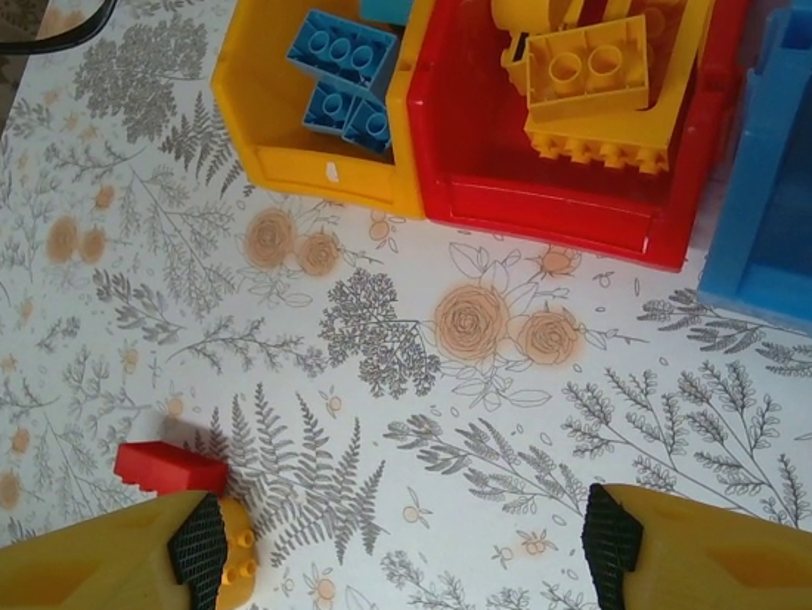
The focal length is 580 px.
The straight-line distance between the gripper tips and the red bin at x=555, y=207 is 18 cm.
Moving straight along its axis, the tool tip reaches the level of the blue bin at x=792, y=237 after 16 cm.
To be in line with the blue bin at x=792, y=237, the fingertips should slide 17 cm to the right.
